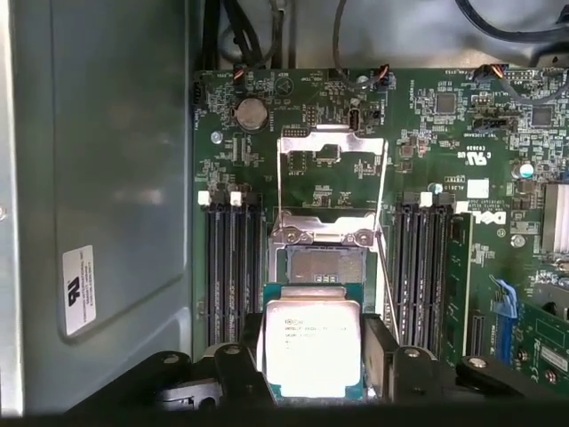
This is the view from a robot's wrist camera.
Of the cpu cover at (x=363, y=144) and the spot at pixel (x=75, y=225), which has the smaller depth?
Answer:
Looks like the spot at pixel (x=75, y=225).
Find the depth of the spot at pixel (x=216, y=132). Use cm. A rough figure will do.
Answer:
23 centimeters or so.
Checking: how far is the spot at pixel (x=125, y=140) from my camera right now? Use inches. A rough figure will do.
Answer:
The depth is 6 inches.
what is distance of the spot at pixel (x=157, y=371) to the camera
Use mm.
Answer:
119 millimeters or so.
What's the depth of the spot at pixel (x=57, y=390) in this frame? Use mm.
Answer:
Approximately 116 millimeters.
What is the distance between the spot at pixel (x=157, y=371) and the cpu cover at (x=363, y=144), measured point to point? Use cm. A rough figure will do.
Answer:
Estimated: 15 centimeters.
